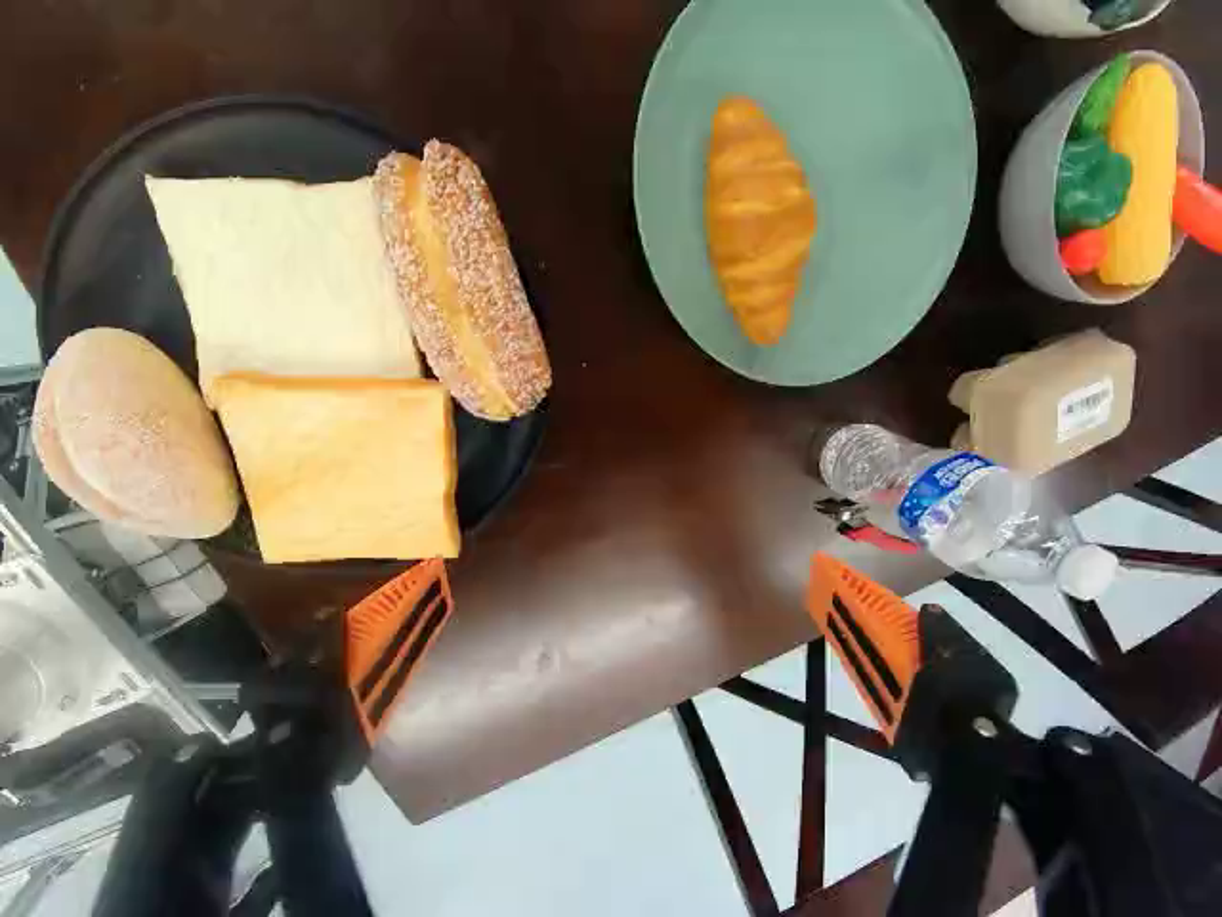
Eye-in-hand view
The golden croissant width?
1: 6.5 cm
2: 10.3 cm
1: 6.5 cm
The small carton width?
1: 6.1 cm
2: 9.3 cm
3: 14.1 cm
2: 9.3 cm
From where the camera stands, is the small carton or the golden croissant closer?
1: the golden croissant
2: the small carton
1: the golden croissant
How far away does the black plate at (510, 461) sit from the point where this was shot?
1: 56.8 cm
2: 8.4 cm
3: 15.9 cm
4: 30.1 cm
4: 30.1 cm
